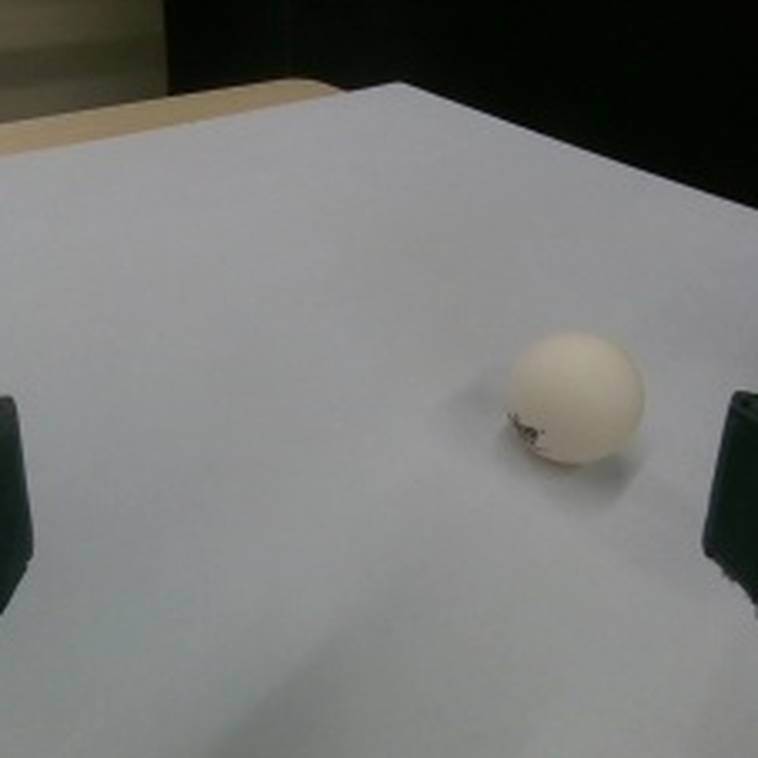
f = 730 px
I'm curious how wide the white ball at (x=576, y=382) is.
About 3.7 cm.
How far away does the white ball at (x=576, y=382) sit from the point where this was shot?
20.6 cm.
